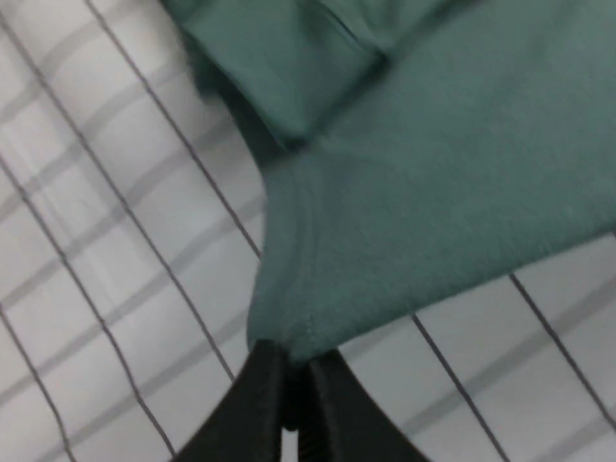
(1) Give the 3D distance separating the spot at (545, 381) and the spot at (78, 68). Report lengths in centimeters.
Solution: Best guess: 27.3cm.
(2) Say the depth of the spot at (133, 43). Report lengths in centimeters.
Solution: Roughly 29.3cm.
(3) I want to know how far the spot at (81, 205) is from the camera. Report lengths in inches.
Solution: Estimated at 11.9in.
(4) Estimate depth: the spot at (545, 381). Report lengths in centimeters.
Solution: That's 26.3cm.
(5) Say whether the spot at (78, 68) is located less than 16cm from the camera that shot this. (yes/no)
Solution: No
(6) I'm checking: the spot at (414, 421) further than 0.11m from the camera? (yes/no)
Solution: Yes
